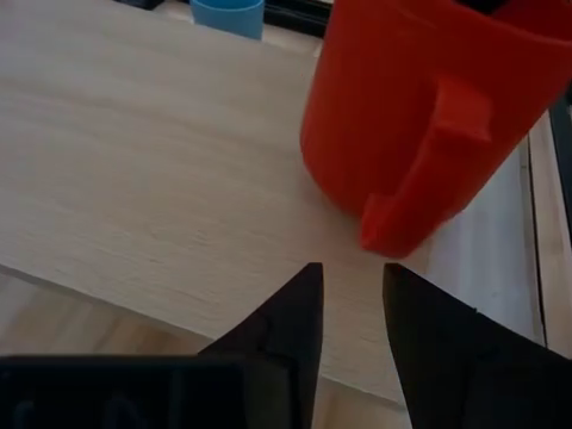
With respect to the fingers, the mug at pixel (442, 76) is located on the right.
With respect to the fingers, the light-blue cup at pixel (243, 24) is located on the left.
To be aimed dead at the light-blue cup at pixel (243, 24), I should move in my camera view up.
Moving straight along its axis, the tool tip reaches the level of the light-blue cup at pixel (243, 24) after 0.338 metres.
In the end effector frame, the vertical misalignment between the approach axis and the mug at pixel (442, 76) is 0.056 metres up.
